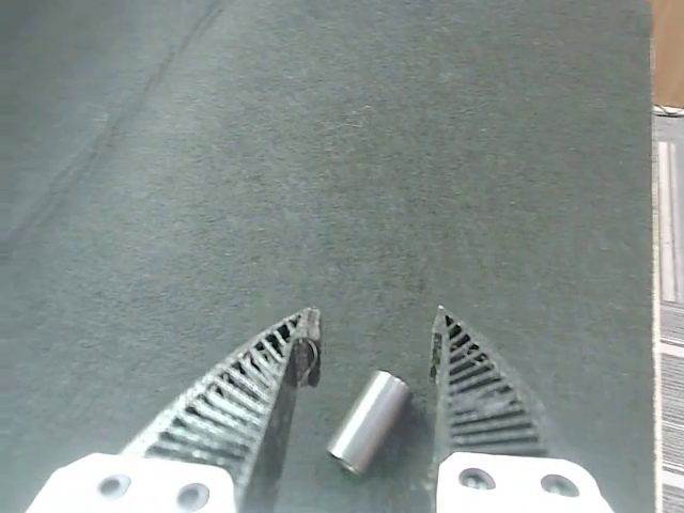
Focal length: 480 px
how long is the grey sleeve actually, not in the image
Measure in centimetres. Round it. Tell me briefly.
3 centimetres or so.
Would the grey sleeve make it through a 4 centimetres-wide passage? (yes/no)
Yes
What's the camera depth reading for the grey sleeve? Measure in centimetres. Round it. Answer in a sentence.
I'd say 16 centimetres.
